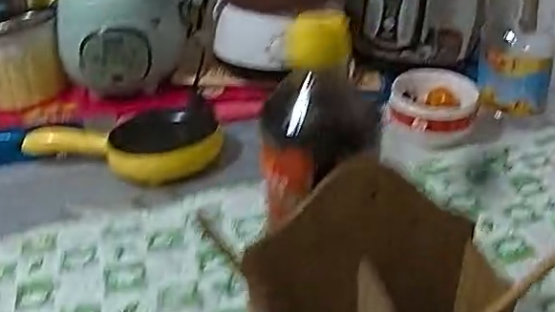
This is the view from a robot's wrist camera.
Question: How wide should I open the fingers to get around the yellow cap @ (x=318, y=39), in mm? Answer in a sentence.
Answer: The breadth of the yellow cap @ (x=318, y=39) is about 37mm.

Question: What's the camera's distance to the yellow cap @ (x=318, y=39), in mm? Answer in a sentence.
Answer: In this image, the depth of the yellow cap @ (x=318, y=39) is roughly 316mm.

